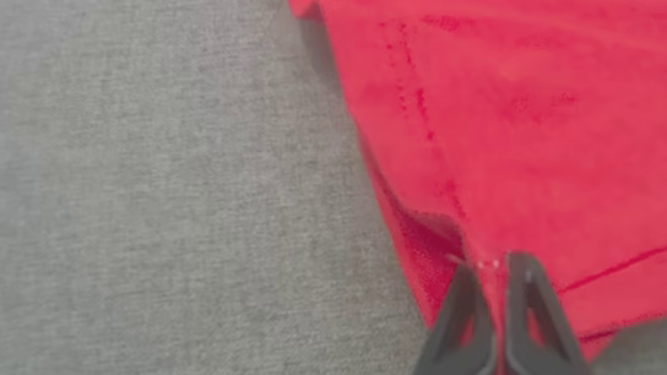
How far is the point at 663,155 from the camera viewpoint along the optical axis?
129 millimetres

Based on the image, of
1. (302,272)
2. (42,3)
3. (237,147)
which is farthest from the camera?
(42,3)

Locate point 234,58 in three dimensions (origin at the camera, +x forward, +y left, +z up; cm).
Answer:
(18.3, 2.6, 3.6)

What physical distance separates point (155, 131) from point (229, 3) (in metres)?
0.047

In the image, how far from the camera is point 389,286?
0.141 meters

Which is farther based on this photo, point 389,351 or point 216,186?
point 216,186

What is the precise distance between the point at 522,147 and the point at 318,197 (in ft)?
0.170

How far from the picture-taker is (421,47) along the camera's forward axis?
15.6 cm

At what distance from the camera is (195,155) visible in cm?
16.9

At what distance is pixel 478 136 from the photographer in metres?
0.139

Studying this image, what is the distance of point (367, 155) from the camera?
0.142m

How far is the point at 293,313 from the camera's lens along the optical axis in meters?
0.143

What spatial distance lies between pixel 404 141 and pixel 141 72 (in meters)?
0.084

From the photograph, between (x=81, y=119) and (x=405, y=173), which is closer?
(x=405, y=173)

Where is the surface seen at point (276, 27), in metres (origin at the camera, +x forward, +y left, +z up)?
(0.186, 0.015, 0.046)

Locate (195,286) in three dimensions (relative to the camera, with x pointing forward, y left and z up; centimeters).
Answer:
(15.2, 3.0, -2.3)

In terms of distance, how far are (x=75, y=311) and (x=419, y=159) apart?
0.085 m

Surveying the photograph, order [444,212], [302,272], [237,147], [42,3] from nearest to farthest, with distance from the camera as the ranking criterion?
1. [444,212]
2. [302,272]
3. [237,147]
4. [42,3]

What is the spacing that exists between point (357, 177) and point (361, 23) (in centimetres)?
4.0

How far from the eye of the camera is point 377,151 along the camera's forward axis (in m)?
0.137

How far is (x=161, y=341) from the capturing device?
0.147 m

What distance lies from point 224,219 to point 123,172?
3.1 cm

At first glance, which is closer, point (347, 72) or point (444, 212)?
point (444, 212)
